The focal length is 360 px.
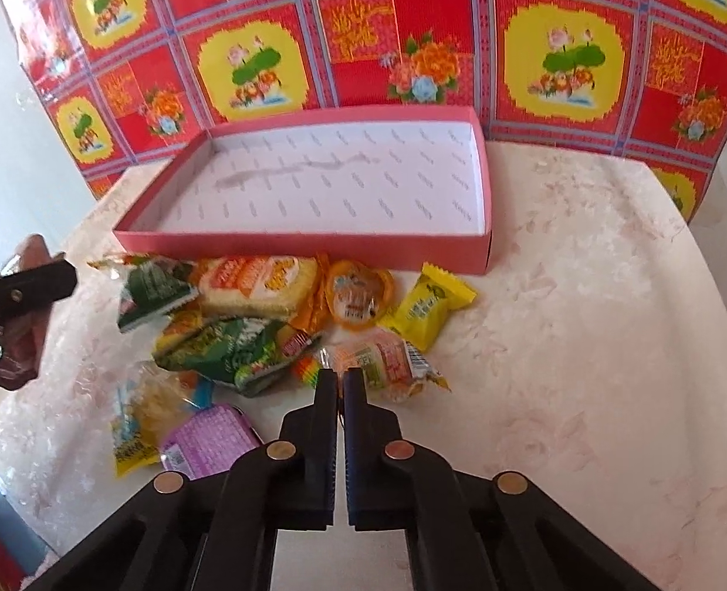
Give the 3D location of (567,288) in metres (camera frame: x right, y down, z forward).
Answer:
(0.119, -0.003, 0.185)

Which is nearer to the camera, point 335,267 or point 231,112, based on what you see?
point 335,267

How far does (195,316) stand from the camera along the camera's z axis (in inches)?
7.50

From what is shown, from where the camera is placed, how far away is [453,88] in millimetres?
279

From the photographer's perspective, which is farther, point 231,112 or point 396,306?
point 231,112

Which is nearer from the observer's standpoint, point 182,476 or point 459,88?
point 182,476

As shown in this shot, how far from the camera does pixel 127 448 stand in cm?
14.1

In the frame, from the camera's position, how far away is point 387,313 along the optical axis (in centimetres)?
18.4

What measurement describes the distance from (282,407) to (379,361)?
6.1cm

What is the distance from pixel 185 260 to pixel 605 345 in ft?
0.92

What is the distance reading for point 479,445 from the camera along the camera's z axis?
143mm

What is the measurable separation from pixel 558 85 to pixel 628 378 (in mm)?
251

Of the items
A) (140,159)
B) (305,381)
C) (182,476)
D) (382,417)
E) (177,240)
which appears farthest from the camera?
(140,159)

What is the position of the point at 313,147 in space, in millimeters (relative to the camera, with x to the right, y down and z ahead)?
(-47, -143, 324)

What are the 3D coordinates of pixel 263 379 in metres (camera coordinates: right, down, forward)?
(-0.045, 0.039, 0.157)

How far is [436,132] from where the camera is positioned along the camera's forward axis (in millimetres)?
300

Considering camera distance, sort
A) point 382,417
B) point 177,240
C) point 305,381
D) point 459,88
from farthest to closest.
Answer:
1. point 459,88
2. point 177,240
3. point 305,381
4. point 382,417

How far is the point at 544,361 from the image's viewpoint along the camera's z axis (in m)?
0.16

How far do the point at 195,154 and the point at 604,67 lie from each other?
41.0 cm

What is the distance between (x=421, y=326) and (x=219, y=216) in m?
0.20

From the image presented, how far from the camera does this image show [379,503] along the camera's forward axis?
67mm

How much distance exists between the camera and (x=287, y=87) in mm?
303

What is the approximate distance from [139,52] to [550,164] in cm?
43.1
